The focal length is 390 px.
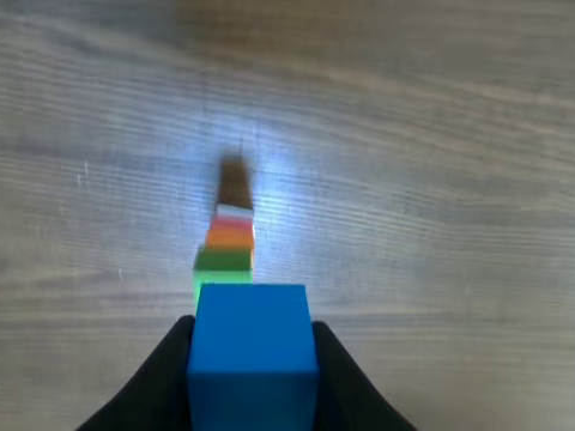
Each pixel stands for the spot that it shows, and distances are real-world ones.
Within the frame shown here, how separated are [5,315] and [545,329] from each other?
430 millimetres

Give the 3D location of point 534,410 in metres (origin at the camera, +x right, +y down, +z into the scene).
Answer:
(0.219, 0.173, 0.363)

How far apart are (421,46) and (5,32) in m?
0.248

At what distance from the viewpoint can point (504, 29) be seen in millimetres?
247

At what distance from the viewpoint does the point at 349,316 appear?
31.0 cm

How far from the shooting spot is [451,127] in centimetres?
26.4

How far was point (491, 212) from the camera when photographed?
28.8 cm

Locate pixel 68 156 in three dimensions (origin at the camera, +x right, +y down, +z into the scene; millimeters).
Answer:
(-144, -39, 246)

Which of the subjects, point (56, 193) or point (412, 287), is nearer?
point (56, 193)

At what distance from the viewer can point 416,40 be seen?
0.242 metres

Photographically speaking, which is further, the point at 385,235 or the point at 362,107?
the point at 385,235

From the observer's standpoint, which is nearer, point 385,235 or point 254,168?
point 254,168

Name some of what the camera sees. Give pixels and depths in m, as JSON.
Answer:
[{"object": "blue cube", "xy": [252, 345], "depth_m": 0.079}]

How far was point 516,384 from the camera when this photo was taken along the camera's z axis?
0.351 metres

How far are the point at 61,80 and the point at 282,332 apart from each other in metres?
0.228

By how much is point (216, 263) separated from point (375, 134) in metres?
0.141

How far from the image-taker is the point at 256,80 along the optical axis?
9.49 inches

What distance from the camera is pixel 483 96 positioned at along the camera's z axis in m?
0.259
